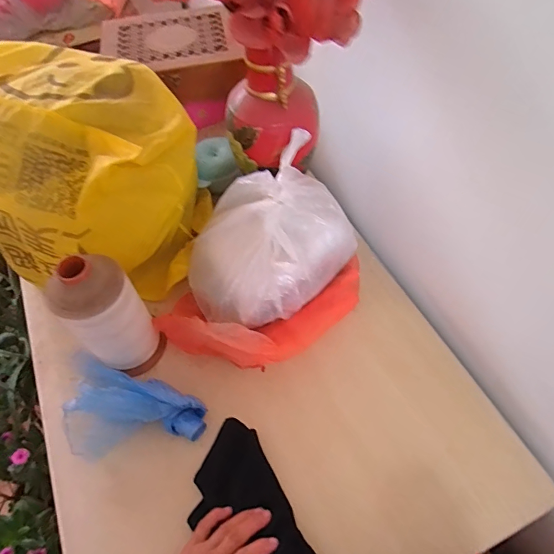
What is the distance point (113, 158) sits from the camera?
0.499 m

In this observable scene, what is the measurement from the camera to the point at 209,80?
86.6 centimetres

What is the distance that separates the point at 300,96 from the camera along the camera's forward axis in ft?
2.090

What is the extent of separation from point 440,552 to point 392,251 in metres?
0.469

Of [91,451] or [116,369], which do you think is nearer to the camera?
[91,451]

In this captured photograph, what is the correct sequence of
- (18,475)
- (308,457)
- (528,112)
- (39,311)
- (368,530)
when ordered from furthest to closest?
(18,475)
(39,311)
(528,112)
(308,457)
(368,530)

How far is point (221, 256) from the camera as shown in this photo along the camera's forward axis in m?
0.592

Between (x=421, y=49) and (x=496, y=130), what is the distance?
0.179m

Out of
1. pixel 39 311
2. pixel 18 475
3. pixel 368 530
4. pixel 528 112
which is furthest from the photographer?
pixel 18 475

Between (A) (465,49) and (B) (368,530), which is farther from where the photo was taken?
(A) (465,49)

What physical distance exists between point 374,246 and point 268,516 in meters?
0.494

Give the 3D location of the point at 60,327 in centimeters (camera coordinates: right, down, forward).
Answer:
(-35.5, 8.2, 65.8)

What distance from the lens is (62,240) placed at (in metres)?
0.543

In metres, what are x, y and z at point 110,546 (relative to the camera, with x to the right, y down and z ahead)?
(-0.210, 0.340, 0.495)

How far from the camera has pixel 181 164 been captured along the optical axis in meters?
0.582

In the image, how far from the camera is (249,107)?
622 mm

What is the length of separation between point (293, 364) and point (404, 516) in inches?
9.59

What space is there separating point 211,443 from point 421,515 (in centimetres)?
28.7

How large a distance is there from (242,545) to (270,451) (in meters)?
0.133

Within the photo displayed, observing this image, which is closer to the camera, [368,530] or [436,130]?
[368,530]

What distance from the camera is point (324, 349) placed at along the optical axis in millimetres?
614

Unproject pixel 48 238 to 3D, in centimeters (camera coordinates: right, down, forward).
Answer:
(-30.1, -5.0, 53.5)

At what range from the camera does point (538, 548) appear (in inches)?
25.78
